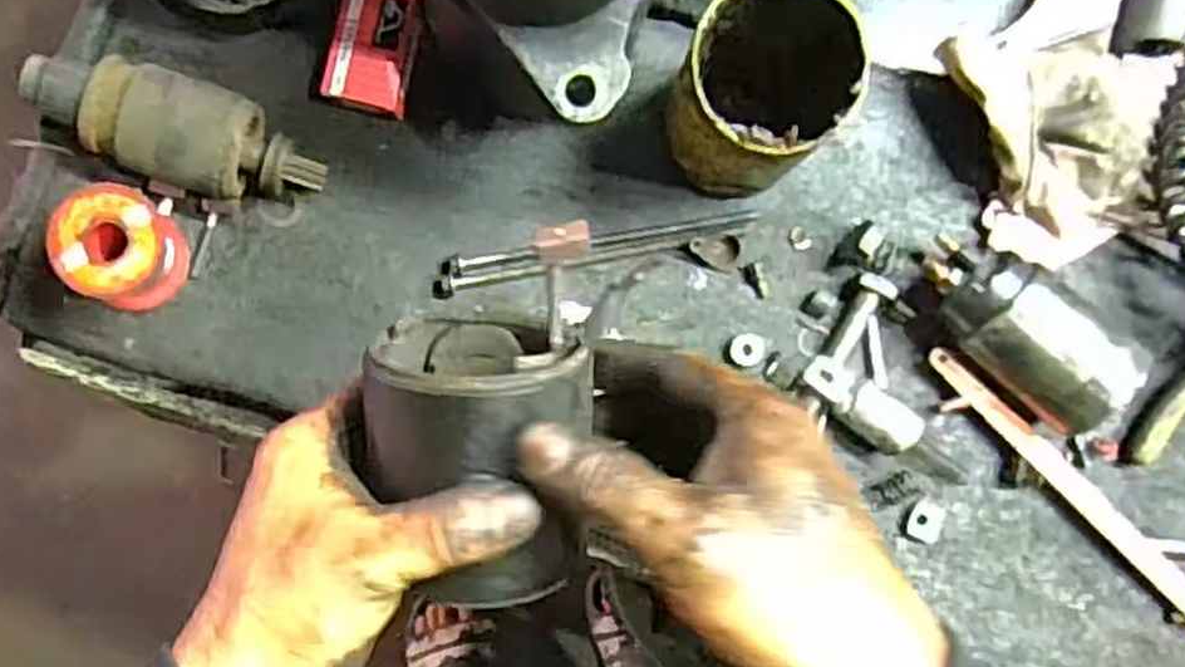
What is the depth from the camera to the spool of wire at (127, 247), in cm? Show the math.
Opposite edges: (44, 249), (191, 249)
True size across the view ≈ 7.3 cm
Size in the image = 191 - 44 = 147 px
Focal length ≈ 990 px
Depth = focal length × true size / size in the image = 990 × 7.3 / 147 = 49.2 cm
